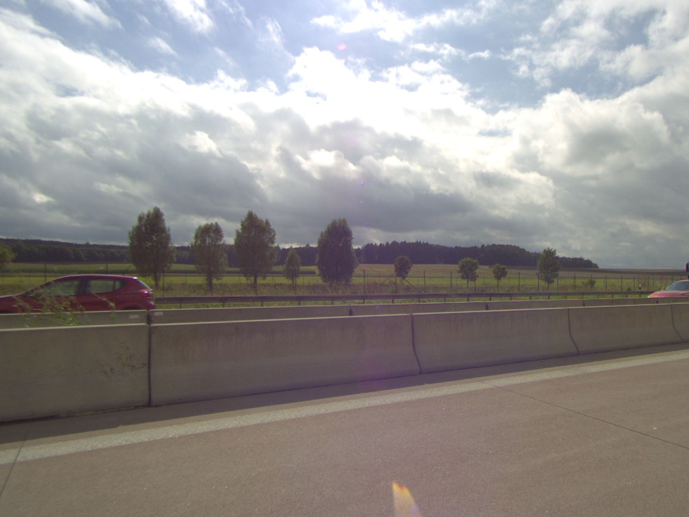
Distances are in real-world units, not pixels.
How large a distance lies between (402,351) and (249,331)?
7.29ft

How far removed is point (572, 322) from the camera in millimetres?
8399

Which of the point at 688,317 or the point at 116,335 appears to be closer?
the point at 116,335

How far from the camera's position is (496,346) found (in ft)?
24.2

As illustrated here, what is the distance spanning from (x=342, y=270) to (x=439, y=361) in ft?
234

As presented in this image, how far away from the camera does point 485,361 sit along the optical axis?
23.3 feet

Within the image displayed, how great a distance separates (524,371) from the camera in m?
6.49

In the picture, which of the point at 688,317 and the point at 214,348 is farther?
the point at 688,317

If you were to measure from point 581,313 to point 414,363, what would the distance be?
4032 millimetres

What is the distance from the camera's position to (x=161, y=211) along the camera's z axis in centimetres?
6774

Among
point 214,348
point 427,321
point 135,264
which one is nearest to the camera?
point 214,348

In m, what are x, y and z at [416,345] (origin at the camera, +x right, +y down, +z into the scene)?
(1.06, 1.22, 6.70)

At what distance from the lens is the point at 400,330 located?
260 inches

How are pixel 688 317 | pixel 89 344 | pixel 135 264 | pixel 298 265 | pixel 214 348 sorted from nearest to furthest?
pixel 89 344
pixel 214 348
pixel 688 317
pixel 135 264
pixel 298 265

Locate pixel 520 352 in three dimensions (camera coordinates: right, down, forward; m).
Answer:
(2.94, 1.50, 7.51)

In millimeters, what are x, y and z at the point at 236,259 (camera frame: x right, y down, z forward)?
(-16633, 215, 72937)

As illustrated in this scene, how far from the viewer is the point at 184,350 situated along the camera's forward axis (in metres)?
5.32

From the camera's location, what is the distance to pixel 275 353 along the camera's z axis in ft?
19.0

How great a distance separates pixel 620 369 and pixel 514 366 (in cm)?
161

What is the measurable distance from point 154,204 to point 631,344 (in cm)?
6599

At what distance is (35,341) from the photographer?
4715 mm

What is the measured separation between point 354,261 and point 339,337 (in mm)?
72533

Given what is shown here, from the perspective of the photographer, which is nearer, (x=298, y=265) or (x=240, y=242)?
(x=240, y=242)
